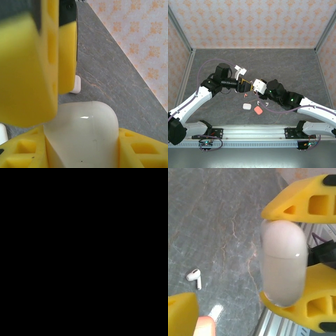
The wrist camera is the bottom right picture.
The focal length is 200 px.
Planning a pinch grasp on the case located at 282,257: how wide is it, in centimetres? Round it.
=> Roughly 2 cm.
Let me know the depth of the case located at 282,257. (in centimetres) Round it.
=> The camera is 9 cm from the case located at 282,257.
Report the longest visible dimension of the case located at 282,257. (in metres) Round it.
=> Roughly 0.04 m at its longest.
